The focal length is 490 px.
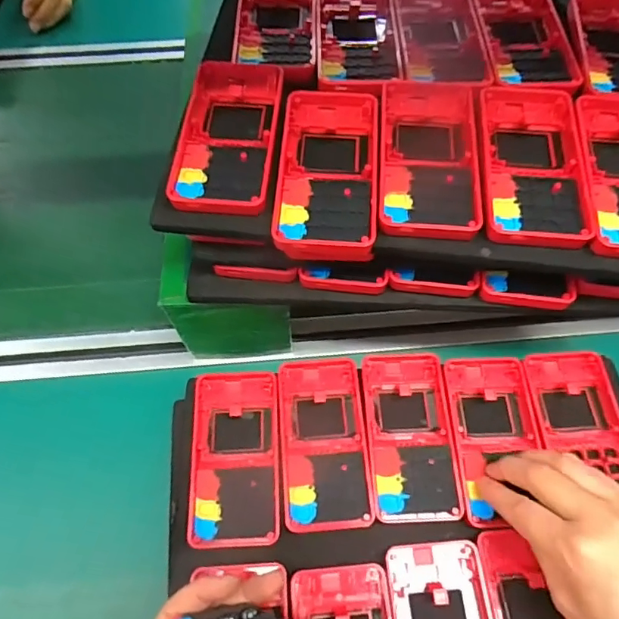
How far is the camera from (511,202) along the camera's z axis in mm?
303

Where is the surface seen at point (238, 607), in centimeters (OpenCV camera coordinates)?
(-4.0, 16.8, 27.5)

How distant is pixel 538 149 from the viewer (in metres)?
0.335

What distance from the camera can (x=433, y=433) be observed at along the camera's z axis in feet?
1.197

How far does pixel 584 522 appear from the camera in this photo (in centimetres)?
26.7

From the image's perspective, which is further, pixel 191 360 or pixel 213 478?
pixel 191 360

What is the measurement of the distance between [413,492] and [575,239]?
197 mm

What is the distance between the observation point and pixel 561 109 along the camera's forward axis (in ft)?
1.101

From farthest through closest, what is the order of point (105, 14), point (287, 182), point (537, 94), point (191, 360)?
point (105, 14), point (191, 360), point (537, 94), point (287, 182)

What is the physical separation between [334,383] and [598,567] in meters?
0.199

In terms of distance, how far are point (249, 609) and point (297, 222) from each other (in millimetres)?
226

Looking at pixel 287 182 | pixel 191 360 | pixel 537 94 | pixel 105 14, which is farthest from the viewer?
pixel 105 14

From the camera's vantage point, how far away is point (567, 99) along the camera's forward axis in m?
0.335

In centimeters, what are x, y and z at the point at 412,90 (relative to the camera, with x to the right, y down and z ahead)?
(7.3, -15.5, 34.4)

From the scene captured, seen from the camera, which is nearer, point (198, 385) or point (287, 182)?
point (287, 182)

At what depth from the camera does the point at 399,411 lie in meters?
0.379

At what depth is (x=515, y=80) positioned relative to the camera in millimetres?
360

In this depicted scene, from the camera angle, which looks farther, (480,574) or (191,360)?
(191,360)

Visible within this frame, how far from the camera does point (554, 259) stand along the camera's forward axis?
0.300 metres

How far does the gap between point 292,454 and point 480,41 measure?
1.118 feet

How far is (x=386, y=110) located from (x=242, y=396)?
236 millimetres

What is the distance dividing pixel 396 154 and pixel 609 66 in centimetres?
18.7

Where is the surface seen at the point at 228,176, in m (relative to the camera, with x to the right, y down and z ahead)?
(-0.052, -0.086, 0.314)
